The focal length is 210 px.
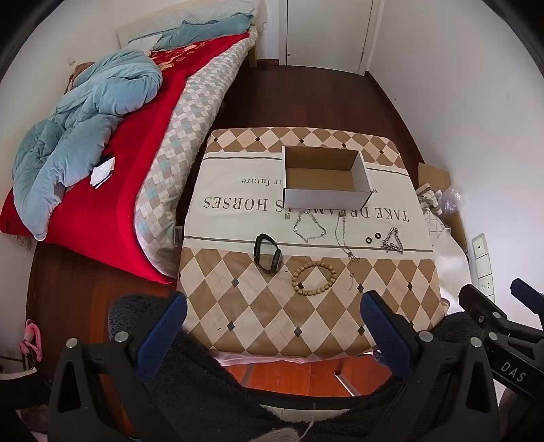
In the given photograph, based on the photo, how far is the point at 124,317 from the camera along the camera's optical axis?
26.5 cm

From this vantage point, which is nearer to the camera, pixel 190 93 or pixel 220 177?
pixel 220 177

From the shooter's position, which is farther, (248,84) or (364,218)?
(248,84)

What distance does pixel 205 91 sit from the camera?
2.195ft

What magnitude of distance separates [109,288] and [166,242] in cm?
70.3

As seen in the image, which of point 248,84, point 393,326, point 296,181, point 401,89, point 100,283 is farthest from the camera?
point 248,84

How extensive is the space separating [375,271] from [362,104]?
63.44 inches

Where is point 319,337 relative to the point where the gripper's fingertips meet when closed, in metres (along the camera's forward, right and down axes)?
(0.206, 0.082, 0.159)

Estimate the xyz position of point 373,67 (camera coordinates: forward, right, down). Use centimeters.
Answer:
(147.5, 103.8, -169.4)

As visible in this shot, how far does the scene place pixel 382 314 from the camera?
8.6cm

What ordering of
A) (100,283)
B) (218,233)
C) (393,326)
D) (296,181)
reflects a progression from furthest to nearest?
1. (100,283)
2. (296,181)
3. (218,233)
4. (393,326)

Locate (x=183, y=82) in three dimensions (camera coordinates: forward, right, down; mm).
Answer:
(636, -372, -610)

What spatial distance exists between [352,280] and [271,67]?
2261mm

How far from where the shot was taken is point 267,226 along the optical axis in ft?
1.409

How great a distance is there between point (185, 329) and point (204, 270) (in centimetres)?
12.4

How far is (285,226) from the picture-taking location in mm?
429

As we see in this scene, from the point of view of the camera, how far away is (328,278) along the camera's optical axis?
38.2cm

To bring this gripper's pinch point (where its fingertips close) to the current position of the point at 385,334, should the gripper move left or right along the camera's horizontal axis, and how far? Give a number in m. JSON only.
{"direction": "right", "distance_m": 0.053}

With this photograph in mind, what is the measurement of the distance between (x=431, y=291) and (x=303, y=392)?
606 millimetres

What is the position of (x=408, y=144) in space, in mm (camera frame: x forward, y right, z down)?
(1182, 968, -619)

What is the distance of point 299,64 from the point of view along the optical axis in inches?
67.05

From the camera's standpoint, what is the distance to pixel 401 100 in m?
1.165

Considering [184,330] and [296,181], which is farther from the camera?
[296,181]

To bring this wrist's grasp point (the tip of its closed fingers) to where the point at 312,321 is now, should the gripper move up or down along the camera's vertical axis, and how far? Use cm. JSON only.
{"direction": "down", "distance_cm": 13.0}

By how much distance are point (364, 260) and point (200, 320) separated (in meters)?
0.345

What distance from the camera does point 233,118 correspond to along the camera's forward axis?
1.282 meters

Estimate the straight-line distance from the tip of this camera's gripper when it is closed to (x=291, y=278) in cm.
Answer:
26.1
